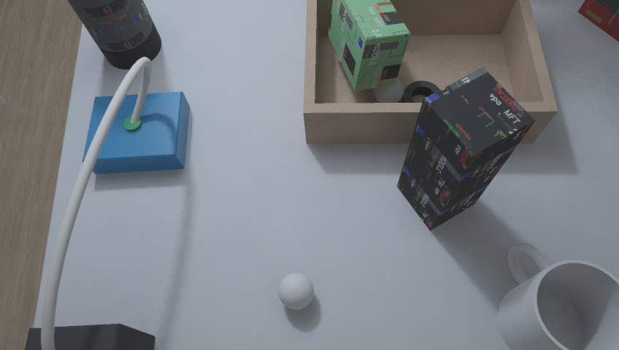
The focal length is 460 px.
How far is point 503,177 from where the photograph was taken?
0.587 metres

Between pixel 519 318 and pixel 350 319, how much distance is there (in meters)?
0.175

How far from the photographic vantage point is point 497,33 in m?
0.685

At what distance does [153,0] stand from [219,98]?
0.772 feet

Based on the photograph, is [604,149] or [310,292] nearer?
[310,292]

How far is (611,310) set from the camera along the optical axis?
446mm

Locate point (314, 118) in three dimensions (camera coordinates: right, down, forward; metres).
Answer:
(0.006, -0.070, 0.565)

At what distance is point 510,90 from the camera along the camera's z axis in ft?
2.107

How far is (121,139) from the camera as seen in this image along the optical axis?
0.591m

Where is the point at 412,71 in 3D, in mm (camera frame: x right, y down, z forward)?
(149, -150, 664)

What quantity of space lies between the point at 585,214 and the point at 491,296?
0.162 m

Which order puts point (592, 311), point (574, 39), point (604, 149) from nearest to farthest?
point (592, 311)
point (604, 149)
point (574, 39)

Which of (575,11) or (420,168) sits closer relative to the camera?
(420,168)

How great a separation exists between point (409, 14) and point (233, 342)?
495 millimetres

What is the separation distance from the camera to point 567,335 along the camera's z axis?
498 mm

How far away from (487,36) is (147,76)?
1.598 feet

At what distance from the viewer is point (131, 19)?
623 mm

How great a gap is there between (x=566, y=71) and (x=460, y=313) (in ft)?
1.269

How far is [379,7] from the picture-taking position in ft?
1.843

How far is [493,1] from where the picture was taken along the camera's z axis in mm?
632

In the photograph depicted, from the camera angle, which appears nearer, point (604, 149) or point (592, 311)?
point (592, 311)

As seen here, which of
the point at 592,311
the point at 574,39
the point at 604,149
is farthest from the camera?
the point at 574,39

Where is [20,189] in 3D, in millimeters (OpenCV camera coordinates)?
(-845, 42, 1345)
